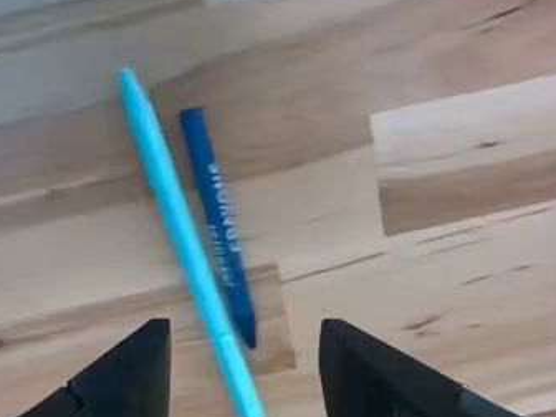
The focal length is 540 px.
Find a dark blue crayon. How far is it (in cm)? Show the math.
Position in the image: (219, 222)
Edges: (190, 108), (251, 350)
Apparent size = sqrt((251 - 190)^2 + (350 - 108)^2) = 250 px
Actual size: about 9.1 cm
Distance from the camera = focal length * actual size / apparent size = 540 * 9.1 / 250 = 19.7 cm
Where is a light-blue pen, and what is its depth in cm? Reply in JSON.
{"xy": [187, 249], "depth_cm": 18.9}
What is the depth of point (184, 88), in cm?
17.9
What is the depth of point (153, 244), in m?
0.192
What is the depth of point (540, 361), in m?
0.214
